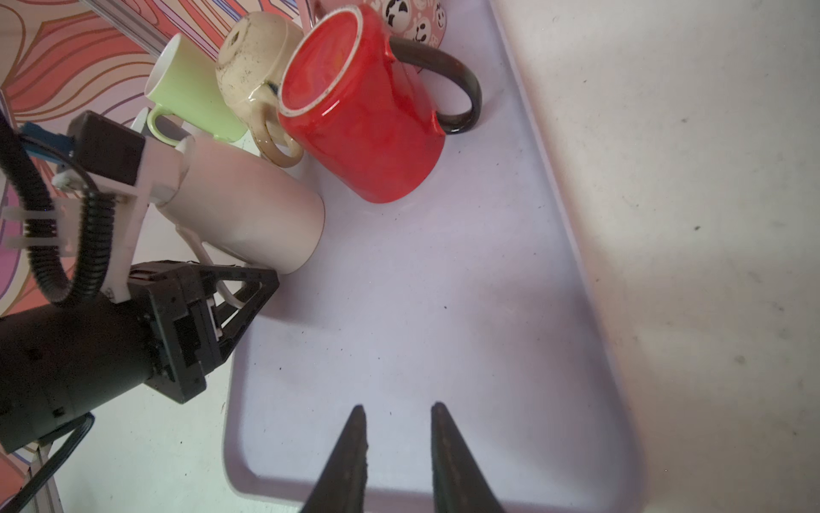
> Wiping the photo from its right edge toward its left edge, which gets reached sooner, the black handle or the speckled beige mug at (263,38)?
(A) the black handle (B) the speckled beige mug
(A) the black handle
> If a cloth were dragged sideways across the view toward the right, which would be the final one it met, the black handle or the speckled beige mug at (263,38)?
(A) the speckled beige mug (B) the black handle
(B) the black handle
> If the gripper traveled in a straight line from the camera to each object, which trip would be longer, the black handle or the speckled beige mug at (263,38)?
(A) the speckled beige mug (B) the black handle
(A) the speckled beige mug
